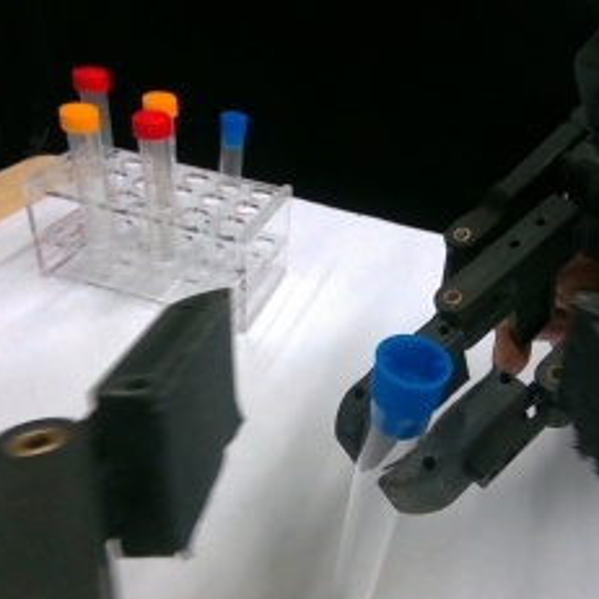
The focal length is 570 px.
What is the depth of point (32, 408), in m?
0.300
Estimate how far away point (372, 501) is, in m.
0.149
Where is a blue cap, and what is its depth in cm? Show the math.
Pixel: (413, 369)
Opposite edges: (386, 431), (423, 337)
Size in pixels = √((423 − 386)² + (431 − 337)²) = 101 px
True size ≈ 2.3 cm
Depth = focal length × true size / size in pixels = 570 × 2.3 / 101 = 13.0 cm
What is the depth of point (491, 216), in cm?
17.1
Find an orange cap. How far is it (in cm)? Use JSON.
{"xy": [79, 112], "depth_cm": 32.5}
